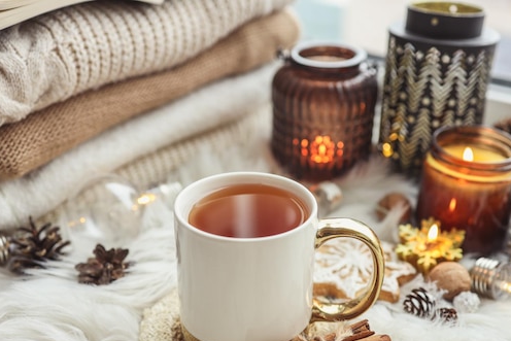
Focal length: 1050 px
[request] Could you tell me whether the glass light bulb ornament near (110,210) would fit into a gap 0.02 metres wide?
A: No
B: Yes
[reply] A
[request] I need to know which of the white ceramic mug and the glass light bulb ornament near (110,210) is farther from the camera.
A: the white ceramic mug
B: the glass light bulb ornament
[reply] B
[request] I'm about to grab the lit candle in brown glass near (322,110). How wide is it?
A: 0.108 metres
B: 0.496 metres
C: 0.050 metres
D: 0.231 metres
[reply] A
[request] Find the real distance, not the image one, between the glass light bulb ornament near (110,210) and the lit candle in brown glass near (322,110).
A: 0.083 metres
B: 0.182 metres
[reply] B
